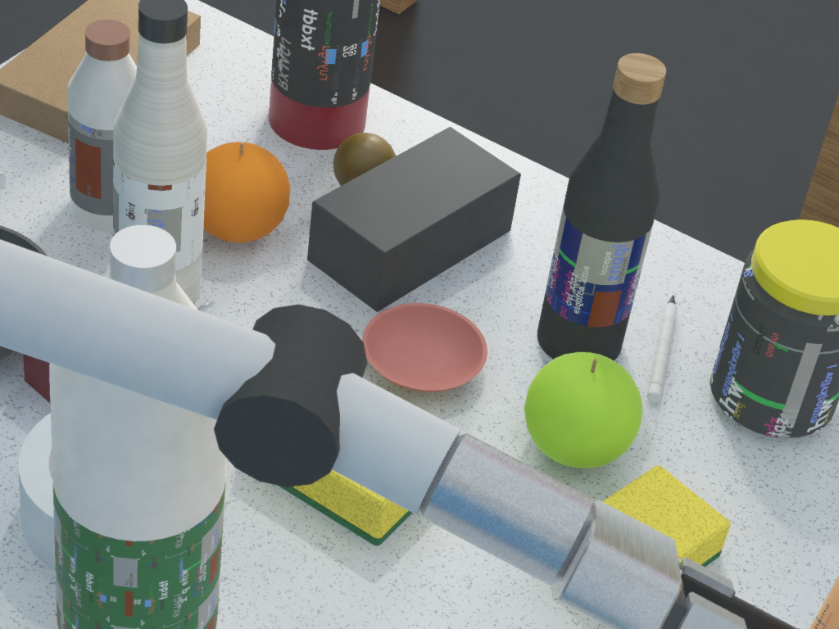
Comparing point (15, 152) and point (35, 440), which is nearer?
point (35, 440)

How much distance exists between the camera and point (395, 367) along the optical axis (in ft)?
4.15

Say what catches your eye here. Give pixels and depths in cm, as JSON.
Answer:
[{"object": "jar", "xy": [783, 333], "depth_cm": 119.6}, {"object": "bowl", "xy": [424, 347], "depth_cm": 128.2}]

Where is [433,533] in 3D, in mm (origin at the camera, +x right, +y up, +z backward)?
(9, -136, -1166)

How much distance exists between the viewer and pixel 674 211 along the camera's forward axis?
9.200ft

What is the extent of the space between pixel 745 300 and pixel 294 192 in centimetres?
36.3

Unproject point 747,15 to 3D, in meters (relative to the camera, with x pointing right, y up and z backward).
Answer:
(0.563, 0.513, -3.226)

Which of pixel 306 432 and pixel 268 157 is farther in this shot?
pixel 268 157

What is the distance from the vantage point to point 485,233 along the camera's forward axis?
136.2cm

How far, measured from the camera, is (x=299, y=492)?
117.1 cm

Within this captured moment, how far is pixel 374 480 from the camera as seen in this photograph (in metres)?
0.78

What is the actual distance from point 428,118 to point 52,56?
0.29 meters

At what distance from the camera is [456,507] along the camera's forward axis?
772 millimetres

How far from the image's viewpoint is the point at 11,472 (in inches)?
45.83

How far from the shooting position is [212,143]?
1.43m

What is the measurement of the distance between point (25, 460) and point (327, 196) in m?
0.31

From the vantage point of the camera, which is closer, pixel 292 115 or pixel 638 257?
pixel 638 257

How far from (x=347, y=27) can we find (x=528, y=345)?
0.886 ft
